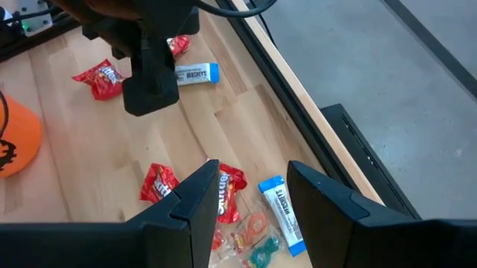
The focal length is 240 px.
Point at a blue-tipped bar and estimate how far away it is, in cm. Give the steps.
Position in the image: (282, 208)
Edges: (269, 178), (304, 250)
Apparent span = √((304 − 269)² + (250 − 178)²) = 80 px
Physical span ≈ 9.4 cm
Depth = focal length × physical span ÷ apparent span = 240 × 9.4 ÷ 80 = 28.2 cm
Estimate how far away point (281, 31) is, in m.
1.419
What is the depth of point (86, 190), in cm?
35.0
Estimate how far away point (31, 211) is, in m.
0.348
